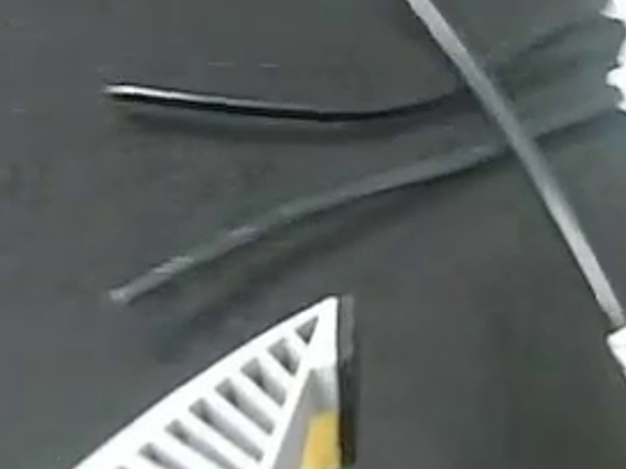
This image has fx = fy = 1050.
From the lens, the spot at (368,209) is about 250 mm away.
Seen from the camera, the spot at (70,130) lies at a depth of 256 mm.
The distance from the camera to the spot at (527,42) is 270 mm.
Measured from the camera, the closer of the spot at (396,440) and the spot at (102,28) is the spot at (396,440).
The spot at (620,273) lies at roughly 245 mm from the camera.
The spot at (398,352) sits 236 mm from the camera.
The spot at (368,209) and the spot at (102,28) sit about 82 mm from each other.
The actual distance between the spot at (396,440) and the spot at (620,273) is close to 67 mm.
